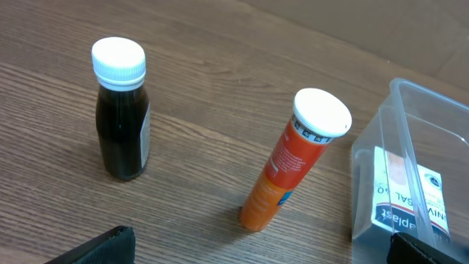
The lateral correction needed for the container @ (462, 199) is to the right.
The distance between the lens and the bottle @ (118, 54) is 0.158 metres.
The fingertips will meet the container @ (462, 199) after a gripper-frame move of 0.236 metres right, 0.117 metres down and 0.180 metres forward.
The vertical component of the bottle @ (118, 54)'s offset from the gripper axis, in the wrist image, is 0.053 metres up.
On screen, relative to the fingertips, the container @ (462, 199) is higher.
